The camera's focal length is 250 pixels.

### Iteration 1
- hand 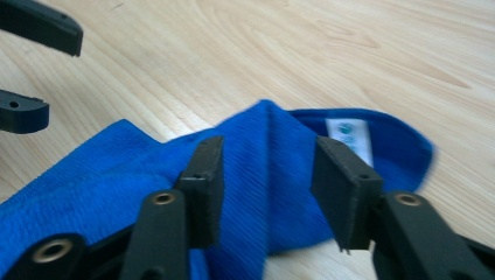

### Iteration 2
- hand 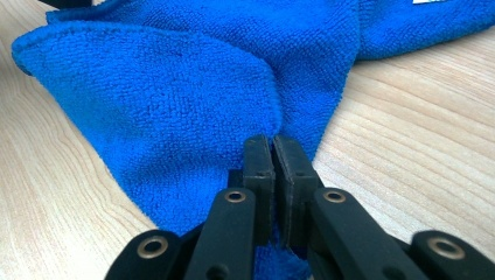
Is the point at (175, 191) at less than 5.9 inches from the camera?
yes
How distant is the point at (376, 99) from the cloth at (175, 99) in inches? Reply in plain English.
Measured point to point, the cloth at (175, 99) and the point at (376, 99) are 3.8 inches apart.
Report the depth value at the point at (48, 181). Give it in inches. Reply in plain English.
The point at (48, 181) sits 5.3 inches from the camera.
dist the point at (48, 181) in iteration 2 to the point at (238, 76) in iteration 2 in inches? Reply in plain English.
Taking depth into account, the point at (48, 181) in iteration 2 and the point at (238, 76) in iteration 2 are 4.6 inches apart.
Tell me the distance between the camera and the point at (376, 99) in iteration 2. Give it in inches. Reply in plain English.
As far as I can tell, the point at (376, 99) in iteration 2 is 5.0 inches from the camera.
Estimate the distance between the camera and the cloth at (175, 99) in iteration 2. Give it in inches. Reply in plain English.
The camera is separated from the cloth at (175, 99) in iteration 2 by 3.8 inches.
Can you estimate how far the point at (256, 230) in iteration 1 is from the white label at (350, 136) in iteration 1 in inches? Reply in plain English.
The estimated distance from the point at (256, 230) in iteration 1 to the white label at (350, 136) in iteration 1 is 3.0 inches.
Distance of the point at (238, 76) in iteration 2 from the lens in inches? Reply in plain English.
The estimated depth of the point at (238, 76) in iteration 2 from the camera is 4.1 inches.
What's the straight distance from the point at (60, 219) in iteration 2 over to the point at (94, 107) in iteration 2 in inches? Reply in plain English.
The distance of the point at (60, 219) in iteration 2 from the point at (94, 107) in iteration 2 is about 2.6 inches.
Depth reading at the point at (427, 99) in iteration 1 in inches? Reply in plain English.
The distance from the camera to the point at (427, 99) in iteration 1 comes out to 7.2 inches.
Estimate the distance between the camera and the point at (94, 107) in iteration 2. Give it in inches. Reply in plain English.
As far as I can tell, the point at (94, 107) in iteration 2 is 3.9 inches from the camera.
